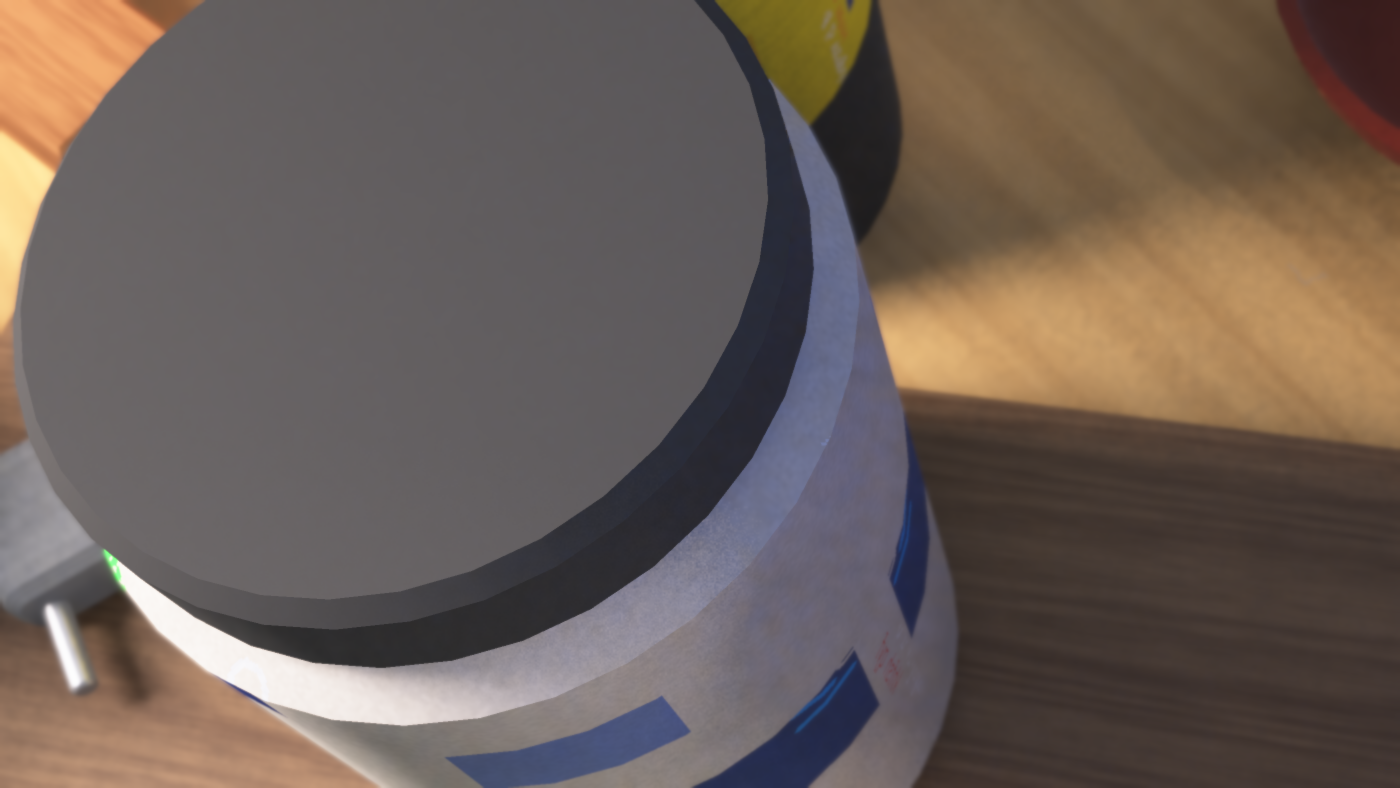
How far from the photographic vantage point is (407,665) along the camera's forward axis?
0.567 feet

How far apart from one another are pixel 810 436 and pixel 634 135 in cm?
3.3

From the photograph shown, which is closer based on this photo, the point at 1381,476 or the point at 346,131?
the point at 346,131

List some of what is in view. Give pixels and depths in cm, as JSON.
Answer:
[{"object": "jar", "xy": [492, 397], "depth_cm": 16.5}]

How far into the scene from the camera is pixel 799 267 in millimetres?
172

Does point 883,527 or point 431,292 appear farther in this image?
point 883,527

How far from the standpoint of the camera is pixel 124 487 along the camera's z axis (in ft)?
0.555

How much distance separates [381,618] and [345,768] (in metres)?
0.140

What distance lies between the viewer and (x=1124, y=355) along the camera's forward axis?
29.5 centimetres

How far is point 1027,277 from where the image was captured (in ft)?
0.999

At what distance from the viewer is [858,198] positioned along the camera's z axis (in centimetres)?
30.4

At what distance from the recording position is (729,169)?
170mm

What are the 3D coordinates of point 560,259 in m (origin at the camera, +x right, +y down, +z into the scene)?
(-0.013, -0.012, 0.170)

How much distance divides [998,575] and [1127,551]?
0.063ft

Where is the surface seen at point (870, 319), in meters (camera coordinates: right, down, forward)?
(0.018, -0.008, 0.194)

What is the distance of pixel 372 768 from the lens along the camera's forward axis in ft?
0.656

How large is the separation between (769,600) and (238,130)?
6.9 centimetres
